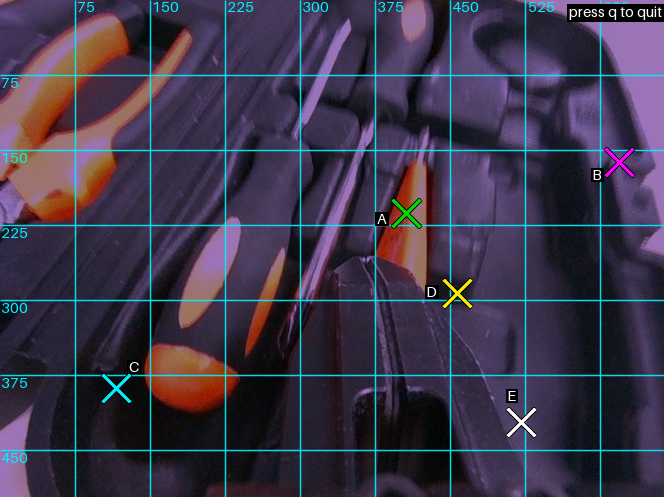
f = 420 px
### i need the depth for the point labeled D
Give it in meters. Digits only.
0.121

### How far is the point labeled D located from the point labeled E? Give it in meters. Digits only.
0.038

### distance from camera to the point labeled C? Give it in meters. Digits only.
0.094

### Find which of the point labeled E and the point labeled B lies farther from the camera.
point labeled B

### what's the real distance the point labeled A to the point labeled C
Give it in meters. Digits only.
0.086

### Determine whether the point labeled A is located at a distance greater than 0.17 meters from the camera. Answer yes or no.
No

